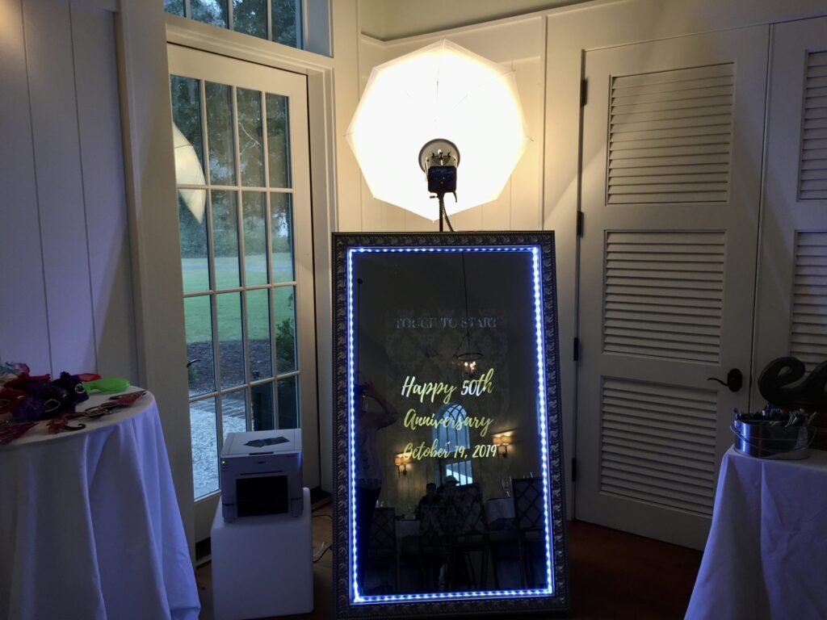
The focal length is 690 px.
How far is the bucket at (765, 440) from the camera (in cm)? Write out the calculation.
Edges: (733, 438), (809, 444)
Real span ≈ 28.6 cm
Apparent span = √((809 - 733)² + (444 - 438)²) = 76 px
Depth = focal length · real span / apparent span = 690 · 28.6 / 76 = 259.7 cm
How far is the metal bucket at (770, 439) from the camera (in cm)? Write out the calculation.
Edges: (733, 438), (809, 443)
Real span ≈ 28.7 cm
Apparent span = √((809 - 733)² + (443 - 438)²) = 76 px
Depth = focal length · real span / apparent span = 690 · 28.7 / 76 = 260.6 cm
